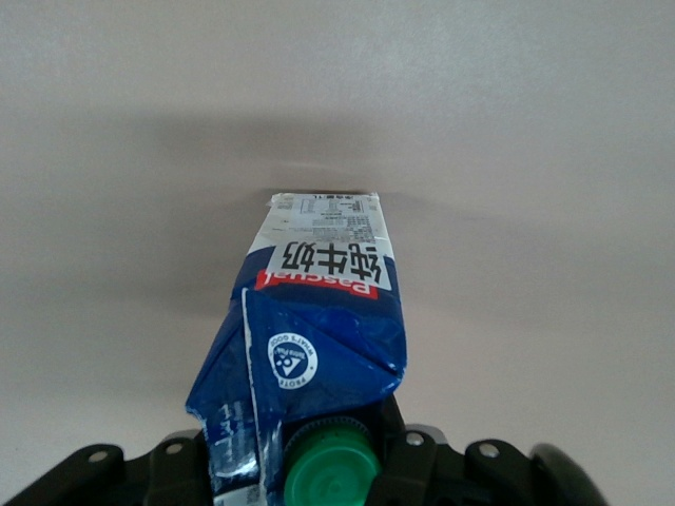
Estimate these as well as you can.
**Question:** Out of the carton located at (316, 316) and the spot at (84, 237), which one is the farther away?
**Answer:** spot at (84, 237)

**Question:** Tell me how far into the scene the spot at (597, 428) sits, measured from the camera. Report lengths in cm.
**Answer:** 39.7

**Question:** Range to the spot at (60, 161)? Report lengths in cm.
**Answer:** 30.7

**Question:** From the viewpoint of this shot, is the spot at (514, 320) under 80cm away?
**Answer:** Yes.

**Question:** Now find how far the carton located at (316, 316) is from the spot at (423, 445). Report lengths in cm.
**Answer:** 4.7

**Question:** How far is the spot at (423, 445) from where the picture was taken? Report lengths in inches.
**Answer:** 4.4

